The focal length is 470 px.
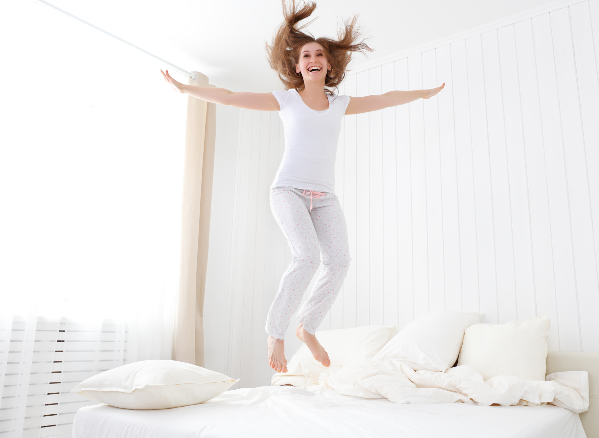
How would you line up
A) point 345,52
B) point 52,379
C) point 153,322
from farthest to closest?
point 153,322 → point 52,379 → point 345,52

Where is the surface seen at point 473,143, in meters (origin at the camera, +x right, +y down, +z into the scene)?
(1.10, -0.48, 2.98)

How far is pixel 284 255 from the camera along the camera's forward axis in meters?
3.79

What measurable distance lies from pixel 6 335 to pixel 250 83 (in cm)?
253

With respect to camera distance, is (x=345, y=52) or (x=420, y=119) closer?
(x=345, y=52)

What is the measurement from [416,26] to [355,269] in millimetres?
1673

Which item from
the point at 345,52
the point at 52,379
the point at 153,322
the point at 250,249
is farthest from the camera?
the point at 250,249

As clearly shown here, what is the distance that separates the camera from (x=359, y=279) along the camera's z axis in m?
3.28

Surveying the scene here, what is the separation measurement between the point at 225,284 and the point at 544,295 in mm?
2326

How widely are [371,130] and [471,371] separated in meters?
1.86

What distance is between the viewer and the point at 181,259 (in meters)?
3.36

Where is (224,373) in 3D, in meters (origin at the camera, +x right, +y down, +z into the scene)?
(-0.58, 1.20, 3.70)

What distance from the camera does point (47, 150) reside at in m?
2.77

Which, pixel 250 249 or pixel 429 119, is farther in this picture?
pixel 250 249

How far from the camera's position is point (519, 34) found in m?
2.94

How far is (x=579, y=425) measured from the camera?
2019mm

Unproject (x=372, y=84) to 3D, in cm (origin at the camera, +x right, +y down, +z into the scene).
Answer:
(55, -100, 353)

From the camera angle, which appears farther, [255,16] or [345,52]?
[255,16]

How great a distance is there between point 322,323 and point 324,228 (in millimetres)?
1569

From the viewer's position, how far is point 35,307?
2.56m

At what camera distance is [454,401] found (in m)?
2.01

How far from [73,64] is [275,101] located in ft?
5.49

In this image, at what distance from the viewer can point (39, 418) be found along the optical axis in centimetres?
255
